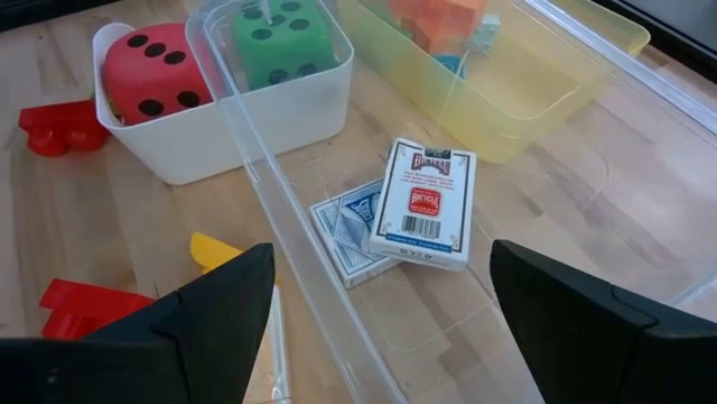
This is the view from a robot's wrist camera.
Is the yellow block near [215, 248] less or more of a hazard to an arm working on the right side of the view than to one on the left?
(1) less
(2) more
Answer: 1
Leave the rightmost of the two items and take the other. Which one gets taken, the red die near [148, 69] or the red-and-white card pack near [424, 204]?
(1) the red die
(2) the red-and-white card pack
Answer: 1
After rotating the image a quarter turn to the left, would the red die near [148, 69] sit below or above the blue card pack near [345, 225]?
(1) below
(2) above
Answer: 1
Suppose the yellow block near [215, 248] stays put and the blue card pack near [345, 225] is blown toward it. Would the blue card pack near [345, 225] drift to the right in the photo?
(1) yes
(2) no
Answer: 2
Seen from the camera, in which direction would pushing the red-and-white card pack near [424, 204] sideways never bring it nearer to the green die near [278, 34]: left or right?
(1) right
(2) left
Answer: 1
